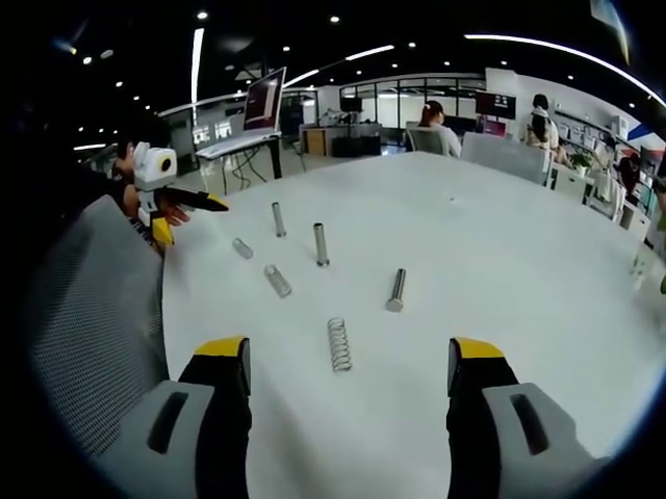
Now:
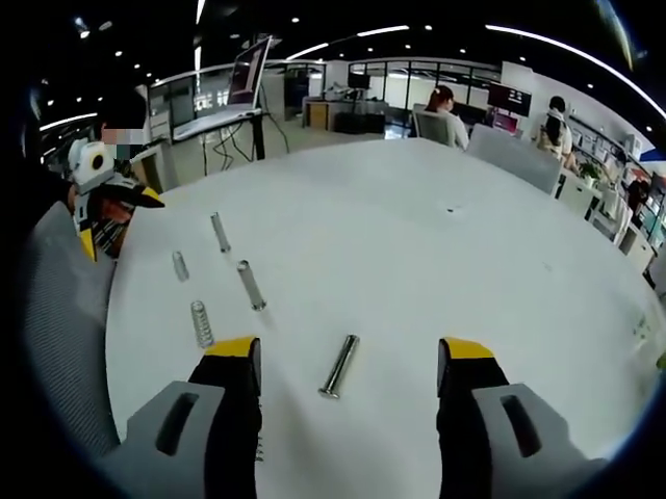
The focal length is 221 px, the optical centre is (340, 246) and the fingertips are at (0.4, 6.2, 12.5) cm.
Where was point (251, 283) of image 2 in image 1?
[321, 241]
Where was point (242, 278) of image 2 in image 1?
[316, 235]
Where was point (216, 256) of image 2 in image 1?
[274, 240]
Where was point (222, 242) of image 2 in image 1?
[279, 228]
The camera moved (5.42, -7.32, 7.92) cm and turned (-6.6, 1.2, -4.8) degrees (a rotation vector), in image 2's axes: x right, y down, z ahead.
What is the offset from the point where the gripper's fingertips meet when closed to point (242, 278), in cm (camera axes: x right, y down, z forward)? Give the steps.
Match in image 1: (316, 235)
Lens distortion: too large to triangulate
Depth ≈ 17.5 cm
Right of the camera ≈ -8.4 cm
Down from the camera ≈ 2.7 cm
From the fingertips = (right, down, depth) - fingertips = (-8.4, 2.7, 17.5) - (0.4, 6.2, 12.5) = (-8.8, -3.5, 5.0) cm
Between the fingers? no
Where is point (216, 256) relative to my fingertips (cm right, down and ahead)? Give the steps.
Match in image 1: (274, 240)
Lens distortion: too large to triangulate
Depth ≈ 27.0 cm
Right of the camera ≈ -17.0 cm
Down from the camera ≈ 1.4 cm
From the fingertips = (right, down, depth) - fingertips = (-17.0, 1.4, 27.0) - (0.4, 6.2, 12.5) = (-17.4, -4.8, 14.5) cm
Between the fingers? no
